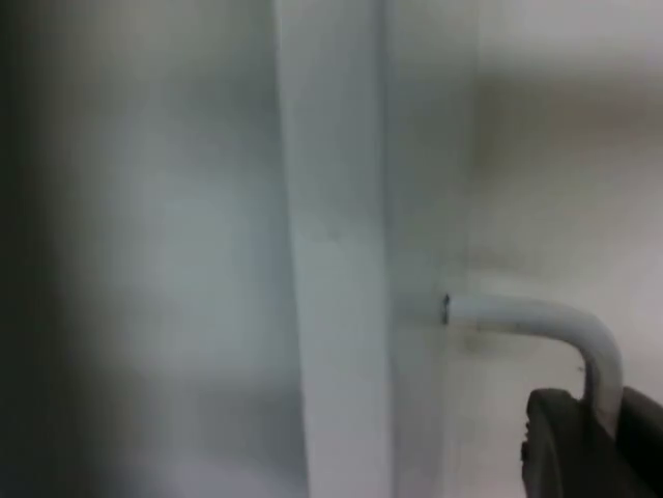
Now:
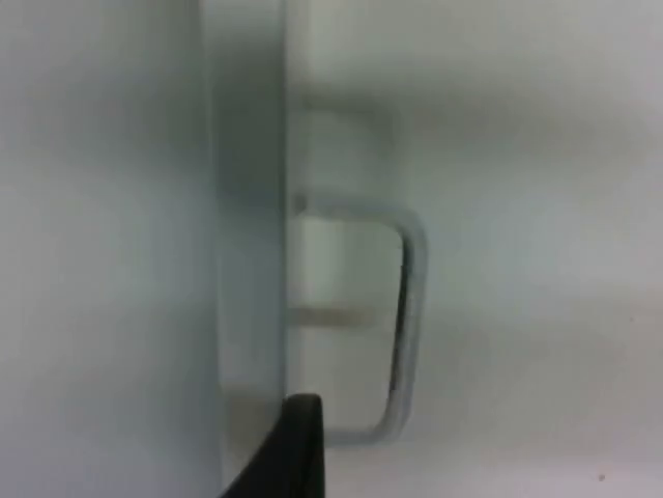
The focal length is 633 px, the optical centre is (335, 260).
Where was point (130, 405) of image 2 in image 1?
out of view
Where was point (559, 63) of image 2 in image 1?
out of view
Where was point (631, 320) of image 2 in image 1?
out of view
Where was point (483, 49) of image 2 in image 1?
out of view
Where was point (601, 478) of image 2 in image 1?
out of view
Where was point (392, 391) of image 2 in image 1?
out of view
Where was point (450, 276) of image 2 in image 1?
out of view
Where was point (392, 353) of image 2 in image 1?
out of view
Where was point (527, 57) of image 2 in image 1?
out of view
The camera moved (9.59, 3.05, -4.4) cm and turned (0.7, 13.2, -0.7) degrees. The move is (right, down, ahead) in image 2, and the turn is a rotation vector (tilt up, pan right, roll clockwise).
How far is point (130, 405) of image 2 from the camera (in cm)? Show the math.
Same point in image 1: out of view, so can't triangulate
Depth by eye: about 21.4 cm
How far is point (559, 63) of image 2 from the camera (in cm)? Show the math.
Same point in image 1: out of view, so can't triangulate
Depth by eye: about 15.6 cm
